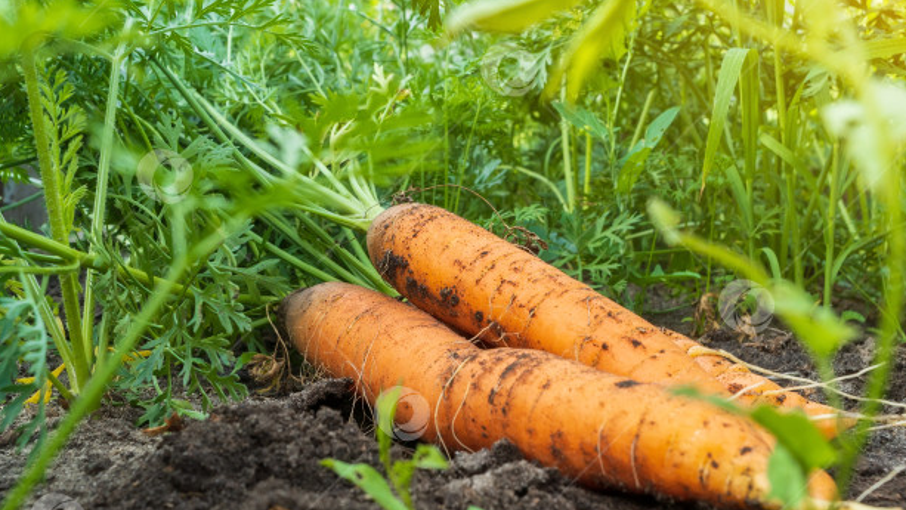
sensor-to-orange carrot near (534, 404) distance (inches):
11.7
